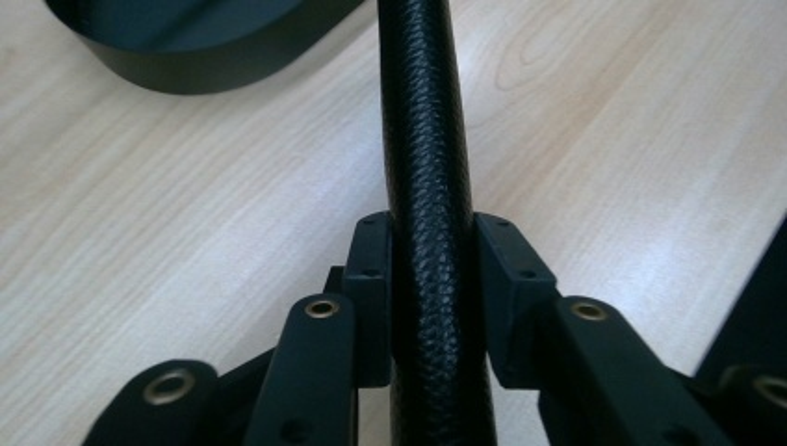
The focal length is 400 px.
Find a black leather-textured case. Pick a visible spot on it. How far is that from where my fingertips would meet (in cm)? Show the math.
Where the fingertips would meet: at (428, 250), depth ≈ 11.4 cm
Black leather-textured case: at (427, 186), depth ≈ 9.8 cm
Forward = object depth − fingertip depth = 9.8 − 11.4 = -1.6 cm
Right of the fingertips ≈ -0.1 cm
Down from the fingertips ≈ -1.6 cm
Straight-line distance = √(forward² + right² + down²) = √((-1.6)² + (-0.1)² + (-1.6)²) = 2.3 cm
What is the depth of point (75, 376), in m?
0.17
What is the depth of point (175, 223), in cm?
18.6
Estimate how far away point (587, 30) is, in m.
0.22
